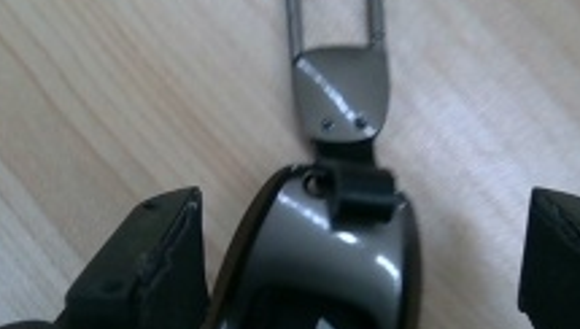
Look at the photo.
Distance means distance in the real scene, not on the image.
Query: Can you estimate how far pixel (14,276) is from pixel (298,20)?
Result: 3.4 in
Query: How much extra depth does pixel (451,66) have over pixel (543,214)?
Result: 1.6 in
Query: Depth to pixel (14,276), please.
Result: 5.2 in
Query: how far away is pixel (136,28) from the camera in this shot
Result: 5.5 in
